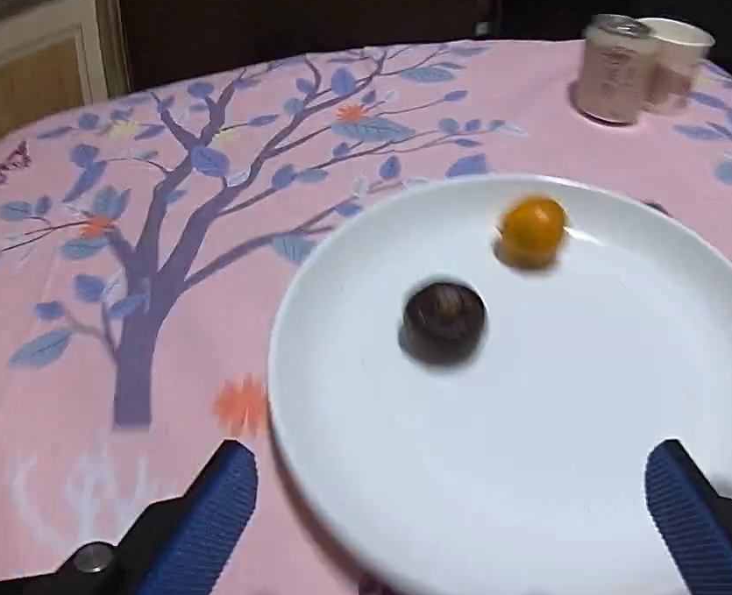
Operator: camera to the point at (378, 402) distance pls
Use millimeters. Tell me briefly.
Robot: In this image, the depth of the point at (378, 402) is roughly 244 mm.
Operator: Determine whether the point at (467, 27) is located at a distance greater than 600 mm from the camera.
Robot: Yes.
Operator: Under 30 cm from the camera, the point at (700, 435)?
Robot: Yes.
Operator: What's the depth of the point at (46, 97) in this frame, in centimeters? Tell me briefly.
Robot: The camera sees the point at (46, 97) at a depth of 103.8 cm.
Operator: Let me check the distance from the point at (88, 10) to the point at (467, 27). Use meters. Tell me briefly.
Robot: Measured in 3D, the distance from the point at (88, 10) to the point at (467, 27) is 0.896 m.
